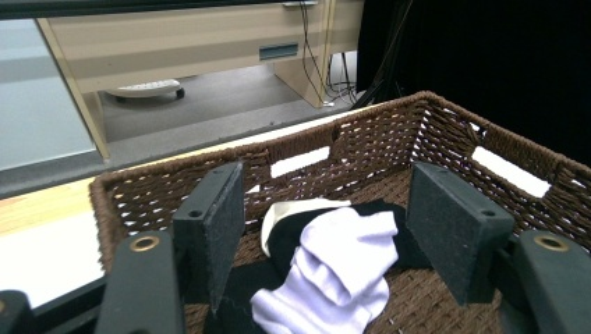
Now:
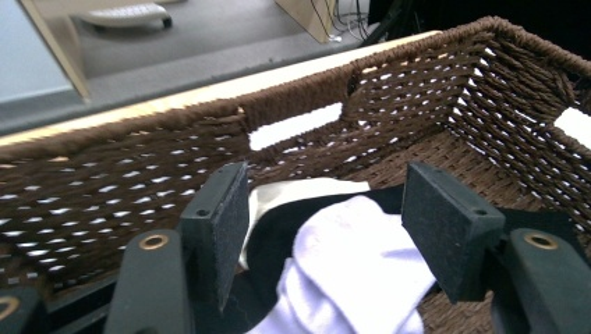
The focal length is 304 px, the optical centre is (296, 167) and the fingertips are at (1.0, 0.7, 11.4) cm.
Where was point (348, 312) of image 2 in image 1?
[336, 269]
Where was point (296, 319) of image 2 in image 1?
[303, 277]
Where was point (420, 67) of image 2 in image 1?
[380, 123]
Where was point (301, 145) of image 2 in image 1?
[303, 175]
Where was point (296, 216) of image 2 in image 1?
[301, 221]
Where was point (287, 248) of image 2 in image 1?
[296, 241]
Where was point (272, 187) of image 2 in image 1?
[284, 204]
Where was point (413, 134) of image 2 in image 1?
[384, 171]
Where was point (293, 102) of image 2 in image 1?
[298, 145]
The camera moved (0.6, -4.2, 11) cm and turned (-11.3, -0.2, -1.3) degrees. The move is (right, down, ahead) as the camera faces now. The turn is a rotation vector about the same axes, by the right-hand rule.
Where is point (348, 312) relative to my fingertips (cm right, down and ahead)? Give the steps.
Same point in image 1: (336, 269)
Lens distortion: small
Without the rotation = (336, 269) rotated by (11.3, 0.2, 1.3) degrees = (334, 207)
Shift in y = 207 - 312 = -105 px
Pixels from centre = 207 - 167 = 40 px
Depth = (focal length * move down - pixels from centre * move ahead) / shift = (304 * (-4.2) - 40 * 11) / (-105) = (-1276.8 - 440) / (-105) = -1716.8 / (-105) = 16.4 cm
Right of the camera = (x - centre x) * depth / focal length = (348 - 296) * 16.4 / 304 = 2.8 cm
Down from the camera = (y - centre y) * depth / focal length = (312 - 167) * 16.4 / 304 = 7.8 cm
From the fingertips = (right, down, depth) - fingertips = (2.8, 7.8, 16.4) - (1.0, 0.7, 11.4) = (1.8, 7.1, 5.0) cm
If I closed now, would that point be between the fingertips? no
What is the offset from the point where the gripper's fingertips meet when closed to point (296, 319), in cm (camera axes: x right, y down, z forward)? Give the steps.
Same point in image 1: (303, 277)
Lens distortion: small
Without the rotation = (303, 277) rotated by (11.3, 0.2, 1.3) degrees = (302, 213)
Shift in y = 213 - 319 = -106 px
Pixels from centre = 213 - 167 = 46 px
Depth = (focal length * move down - pixels from centre * move ahead) / shift = (304 * (-4.2) - 46 * 11) / (-106) = (-1276.8 - 506) / (-106) = -1782.8 / (-106) = 16.8 cm
Right of the camera = (x - centre x) * depth / focal length = (296 - 296) * 16.8 / 304 = 0.0 cm
Down from the camera = (y - centre y) * depth / focal length = (319 - 167) * 16.8 / 304 = 8.4 cm
From the fingertips = (right, down, depth) - fingertips = (0.0, 8.4, 16.8) - (1.0, 0.7, 11.4) = (-1.0, 7.7, 5.4) cm
If I closed now, would that point be between the fingertips? no
